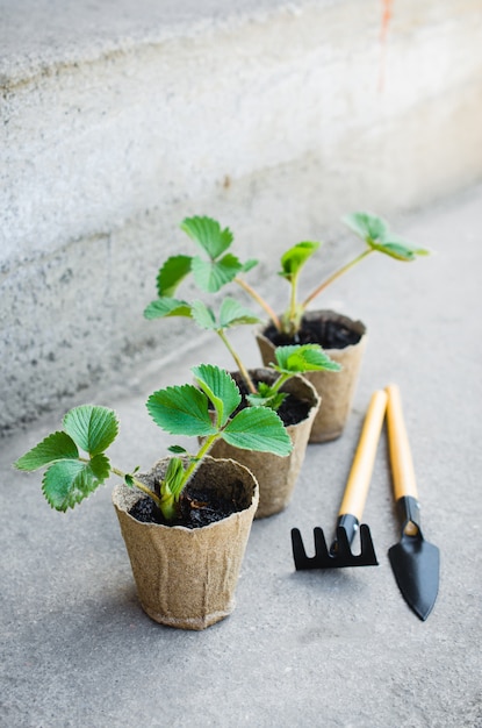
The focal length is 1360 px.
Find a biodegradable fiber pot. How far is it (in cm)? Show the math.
Pixel: (188, 554)
Edges: (166, 623), (217, 461)
Size in the image = sqrt((217 - 166)^2 + (623 - 461)^2) = 170 px
Physical size: about 9.5 cm
Distance = focal length * physical size / size in the image = 1360 * 9.5 / 170 = 76.0 cm
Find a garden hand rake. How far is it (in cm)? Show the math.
Pixel: (350, 504)
Edges: (326, 566), (385, 392)
Size in the image = sqrt((385 - 326)^2 + (566 - 392)^2) = 184 px
Physical size: about 11.5 cm
Distance = focal length * physical size / size in the image = 1360 * 11.5 / 184 = 85.0 cm
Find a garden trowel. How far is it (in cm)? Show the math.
Pixel: (411, 543)
Edges: (390, 385), (423, 618)
Size in the image = sqrt((423 - 390)^2 + (618 - 385)^2) = 235 px
Physical size: about 14.3 cm
Distance = focal length * physical size / size in the image = 1360 * 14.3 / 235 = 82.8 cm
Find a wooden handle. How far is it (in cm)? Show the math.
Pixel: (364, 458)
Edges: (351, 514), (381, 390)
Size in the image = sqrt((381 - 351)^2 + (514 - 390)^2) = 128 px
Physical size: about 8.4 cm
Distance = focal length * physical size / size in the image = 1360 * 8.4 / 128 = 89.2 cm
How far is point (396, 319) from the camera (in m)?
1.14
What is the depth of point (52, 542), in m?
0.84
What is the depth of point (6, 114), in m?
0.87
